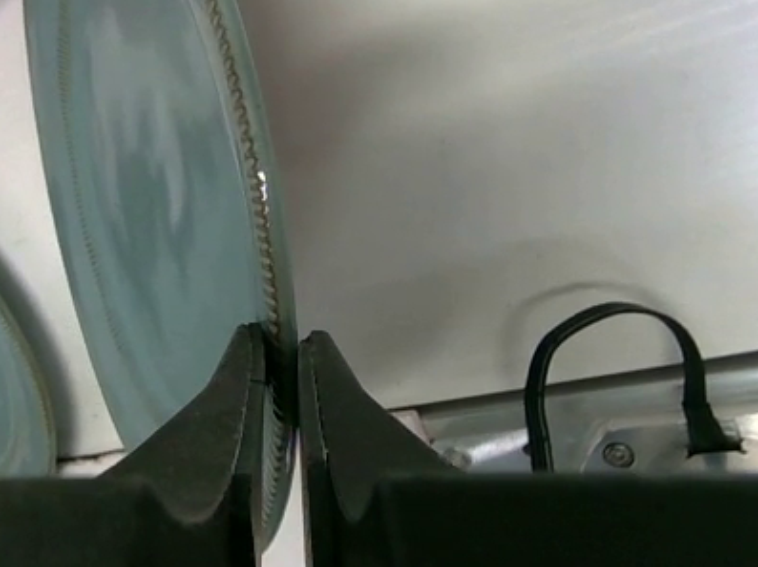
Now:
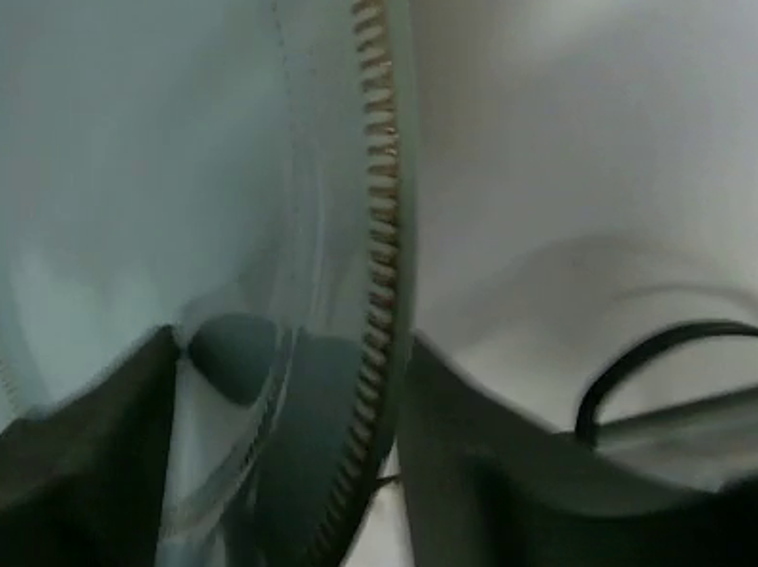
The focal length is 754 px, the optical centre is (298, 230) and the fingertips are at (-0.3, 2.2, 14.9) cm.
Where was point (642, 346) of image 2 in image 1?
[564, 326]
